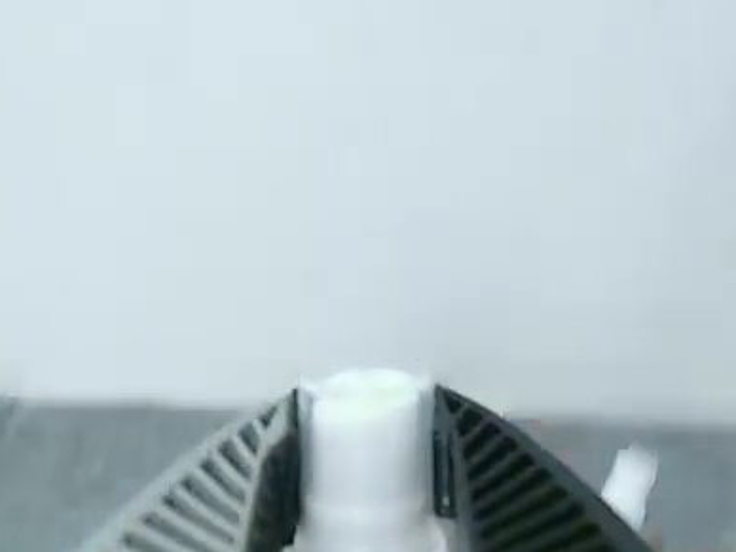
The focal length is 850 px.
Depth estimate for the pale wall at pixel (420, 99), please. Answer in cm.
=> 45.6 centimeters from the camera.
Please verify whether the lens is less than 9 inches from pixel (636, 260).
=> nope
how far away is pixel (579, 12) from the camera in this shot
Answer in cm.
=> Depth: 42.8 centimeters.
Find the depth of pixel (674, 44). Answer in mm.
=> Maybe 435 millimeters.
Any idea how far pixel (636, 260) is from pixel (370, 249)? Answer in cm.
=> Estimated: 16.1 centimeters.
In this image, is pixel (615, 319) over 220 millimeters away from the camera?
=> yep
